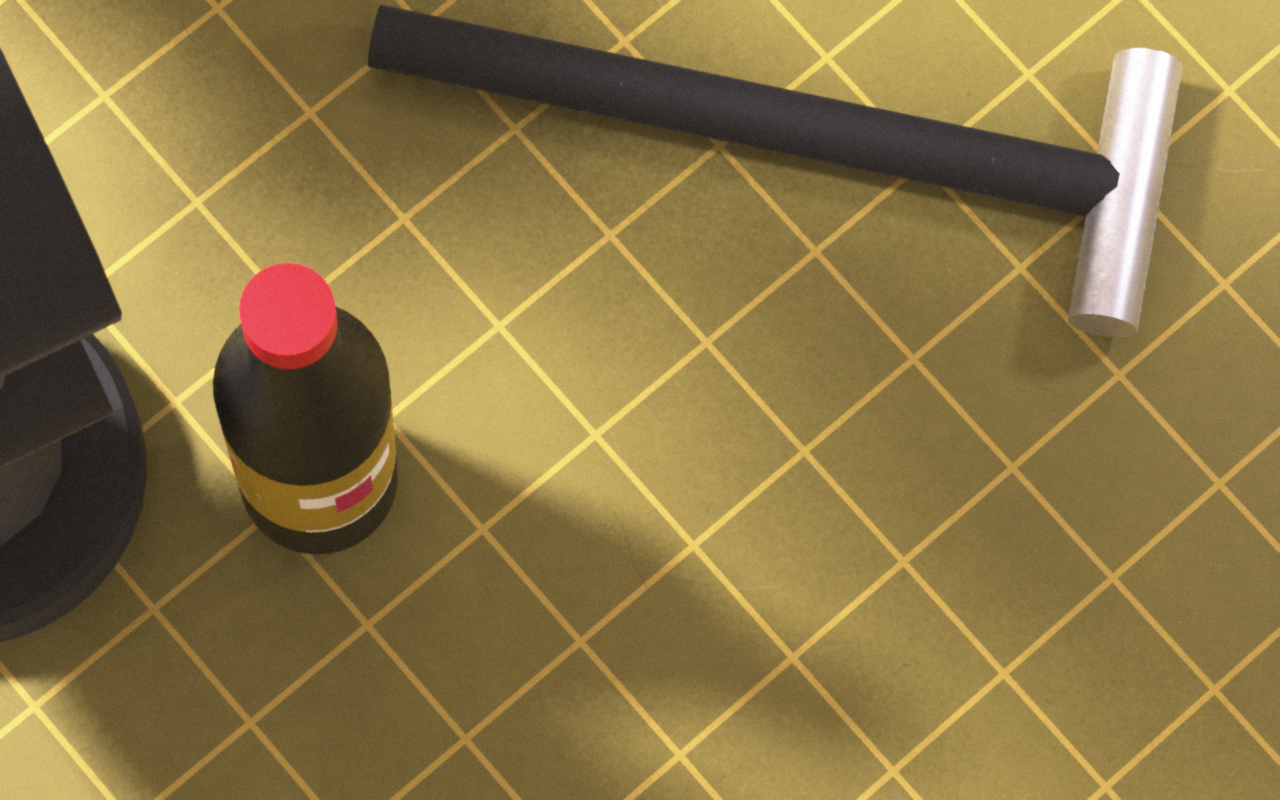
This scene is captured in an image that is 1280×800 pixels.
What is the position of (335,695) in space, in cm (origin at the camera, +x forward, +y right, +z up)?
(125.9, -11.4, -11.0)

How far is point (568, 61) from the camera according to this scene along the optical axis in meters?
1.299

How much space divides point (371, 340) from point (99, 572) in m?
0.172

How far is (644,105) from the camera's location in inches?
51.16

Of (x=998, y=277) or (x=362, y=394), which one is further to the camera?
(x=998, y=277)

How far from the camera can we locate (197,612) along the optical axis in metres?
1.264

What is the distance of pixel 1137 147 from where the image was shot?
1.301 metres

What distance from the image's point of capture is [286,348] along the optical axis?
1.053m

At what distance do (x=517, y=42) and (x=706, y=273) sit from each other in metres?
0.115

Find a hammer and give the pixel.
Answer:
(848, 135)

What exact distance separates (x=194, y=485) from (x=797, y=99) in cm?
27.4

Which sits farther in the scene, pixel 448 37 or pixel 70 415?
pixel 448 37

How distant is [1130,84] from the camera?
1309 millimetres

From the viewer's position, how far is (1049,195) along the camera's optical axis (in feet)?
4.267

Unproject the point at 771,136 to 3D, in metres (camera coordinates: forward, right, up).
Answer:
(1.301, 0.051, 0.102)

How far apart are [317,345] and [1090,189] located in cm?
37.2

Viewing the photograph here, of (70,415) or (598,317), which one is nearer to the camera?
(70,415)

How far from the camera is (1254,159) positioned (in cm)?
133.0
